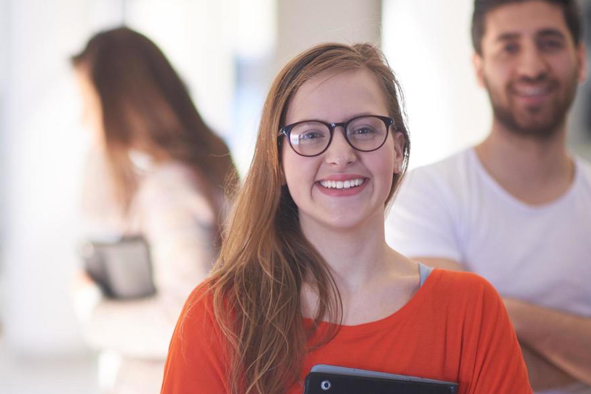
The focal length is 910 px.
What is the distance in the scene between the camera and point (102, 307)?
221 cm

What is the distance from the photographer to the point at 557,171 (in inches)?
75.6

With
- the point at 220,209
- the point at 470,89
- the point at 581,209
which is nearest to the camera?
the point at 581,209

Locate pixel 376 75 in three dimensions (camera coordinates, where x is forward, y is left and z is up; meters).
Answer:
(1.42, -0.12, 0.19)

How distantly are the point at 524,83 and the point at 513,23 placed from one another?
13 cm

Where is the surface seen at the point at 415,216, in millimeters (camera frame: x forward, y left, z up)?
(1851, -240, -39)

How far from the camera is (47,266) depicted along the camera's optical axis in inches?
302

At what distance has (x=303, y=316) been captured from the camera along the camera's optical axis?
136cm

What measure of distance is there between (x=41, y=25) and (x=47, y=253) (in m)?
1.90

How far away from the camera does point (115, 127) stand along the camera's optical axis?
2.25 meters

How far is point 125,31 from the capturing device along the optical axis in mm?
2299

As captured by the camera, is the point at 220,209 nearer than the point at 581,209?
No

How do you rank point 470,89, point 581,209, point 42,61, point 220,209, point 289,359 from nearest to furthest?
1. point 289,359
2. point 581,209
3. point 220,209
4. point 470,89
5. point 42,61

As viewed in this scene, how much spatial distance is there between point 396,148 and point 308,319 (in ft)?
1.01

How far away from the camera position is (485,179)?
74.0 inches

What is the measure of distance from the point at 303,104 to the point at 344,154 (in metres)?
0.10

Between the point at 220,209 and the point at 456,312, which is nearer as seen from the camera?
the point at 456,312

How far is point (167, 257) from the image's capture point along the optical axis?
7.12ft

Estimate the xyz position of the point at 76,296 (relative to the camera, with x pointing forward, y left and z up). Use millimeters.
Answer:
(2309, 561, -254)

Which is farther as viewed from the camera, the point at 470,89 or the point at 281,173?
the point at 470,89

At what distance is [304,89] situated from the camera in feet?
4.49

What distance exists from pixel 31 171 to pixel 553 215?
6.37m

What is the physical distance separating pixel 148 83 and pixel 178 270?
18.8 inches
